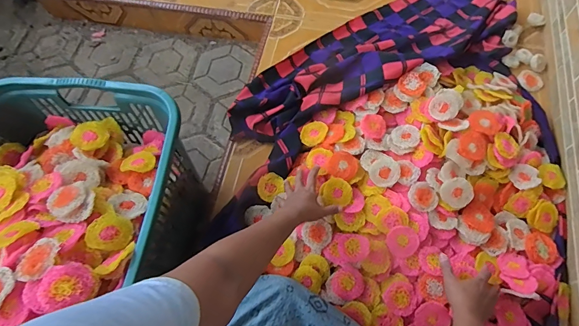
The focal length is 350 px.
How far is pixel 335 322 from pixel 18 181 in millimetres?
602

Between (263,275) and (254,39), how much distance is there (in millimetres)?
734

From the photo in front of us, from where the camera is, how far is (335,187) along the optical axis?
0.752 m

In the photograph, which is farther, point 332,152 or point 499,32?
point 499,32

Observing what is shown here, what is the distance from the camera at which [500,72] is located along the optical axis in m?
0.877

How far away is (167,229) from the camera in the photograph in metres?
0.694

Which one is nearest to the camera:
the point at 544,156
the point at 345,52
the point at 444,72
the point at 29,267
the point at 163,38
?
the point at 29,267

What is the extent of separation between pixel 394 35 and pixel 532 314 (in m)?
0.742

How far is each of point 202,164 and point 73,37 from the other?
0.639 meters

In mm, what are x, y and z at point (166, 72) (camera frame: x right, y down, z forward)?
(-368, -272, 1111)

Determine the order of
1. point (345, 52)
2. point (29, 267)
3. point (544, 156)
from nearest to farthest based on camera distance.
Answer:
point (29, 267), point (544, 156), point (345, 52)

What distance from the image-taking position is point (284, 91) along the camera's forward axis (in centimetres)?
90.1

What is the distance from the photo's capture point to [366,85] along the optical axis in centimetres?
83.6

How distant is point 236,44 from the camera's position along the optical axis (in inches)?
44.99

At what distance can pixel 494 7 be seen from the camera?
0.966 metres

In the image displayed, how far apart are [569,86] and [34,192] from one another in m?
1.109

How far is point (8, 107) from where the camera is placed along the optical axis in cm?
73.5

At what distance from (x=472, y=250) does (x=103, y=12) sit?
123.8 cm

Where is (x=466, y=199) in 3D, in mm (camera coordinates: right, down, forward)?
(366, 75, 702)

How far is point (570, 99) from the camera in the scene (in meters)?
0.760

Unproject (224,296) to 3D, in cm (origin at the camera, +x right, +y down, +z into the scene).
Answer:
(-7.4, 15.4, 41.3)

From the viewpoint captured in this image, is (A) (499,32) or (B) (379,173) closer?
(B) (379,173)

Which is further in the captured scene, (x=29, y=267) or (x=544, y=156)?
(x=544, y=156)
